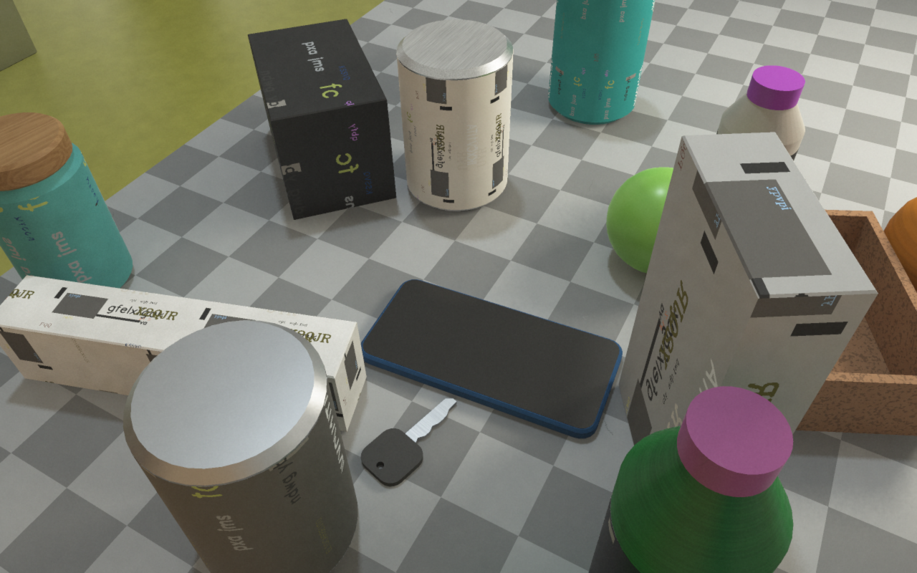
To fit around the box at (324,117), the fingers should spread 3.0 inches.
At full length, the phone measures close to 5.5 inches.
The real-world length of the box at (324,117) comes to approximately 5.6 inches.
